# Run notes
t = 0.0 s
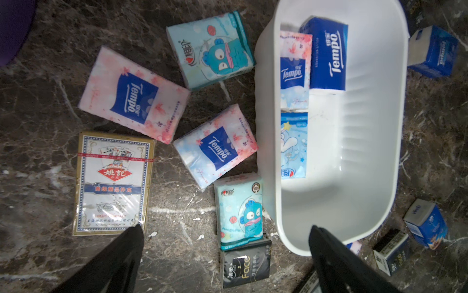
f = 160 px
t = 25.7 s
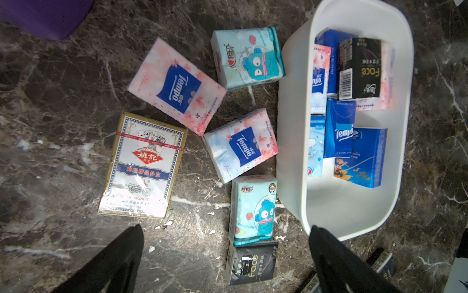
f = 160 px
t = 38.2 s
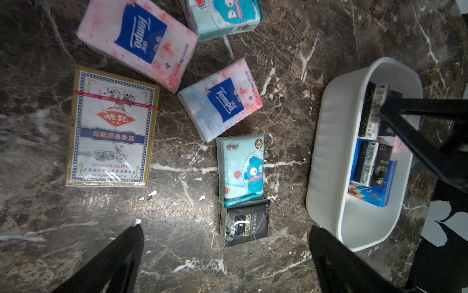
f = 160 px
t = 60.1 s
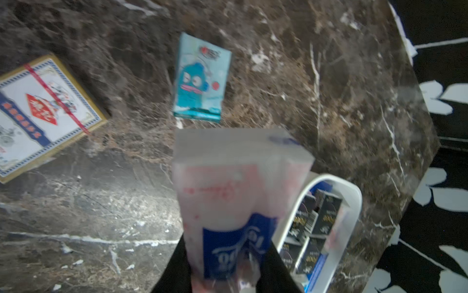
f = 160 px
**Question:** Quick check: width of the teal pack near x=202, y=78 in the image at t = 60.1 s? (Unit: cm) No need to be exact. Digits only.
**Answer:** 5

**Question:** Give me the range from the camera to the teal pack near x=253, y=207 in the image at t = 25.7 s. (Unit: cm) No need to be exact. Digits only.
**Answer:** 18

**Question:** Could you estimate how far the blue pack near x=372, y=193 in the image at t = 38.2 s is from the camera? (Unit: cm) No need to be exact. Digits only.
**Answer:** 27

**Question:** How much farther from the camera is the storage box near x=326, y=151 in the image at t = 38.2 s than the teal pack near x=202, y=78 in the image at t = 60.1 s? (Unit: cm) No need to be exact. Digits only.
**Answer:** 6

